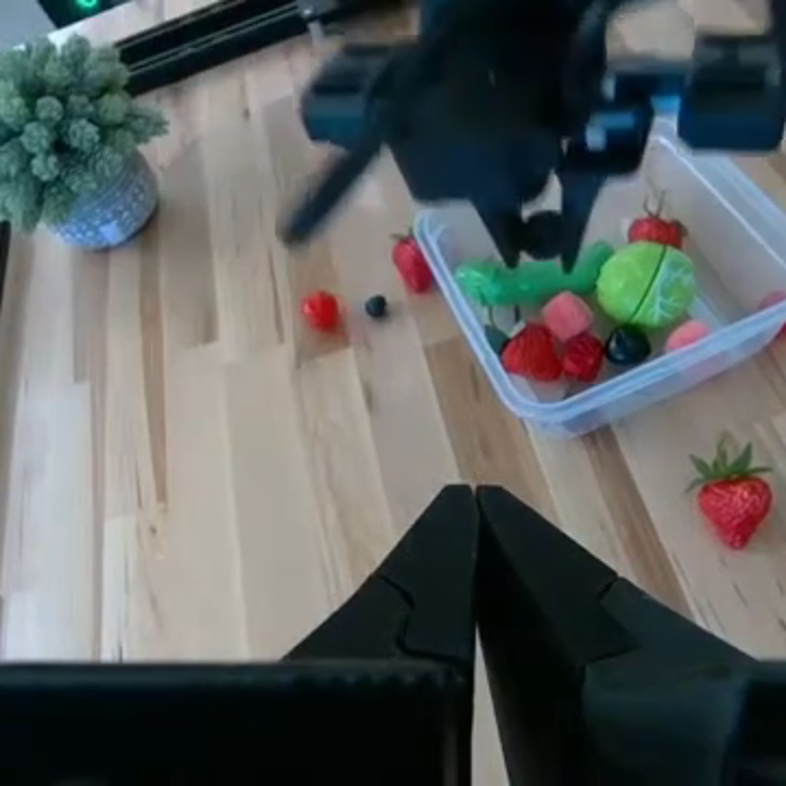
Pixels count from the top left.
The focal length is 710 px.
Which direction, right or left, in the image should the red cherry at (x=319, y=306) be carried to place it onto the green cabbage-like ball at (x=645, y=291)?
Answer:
Right
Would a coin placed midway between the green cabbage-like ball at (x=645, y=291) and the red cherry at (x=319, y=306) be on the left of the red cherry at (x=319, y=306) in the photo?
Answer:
No
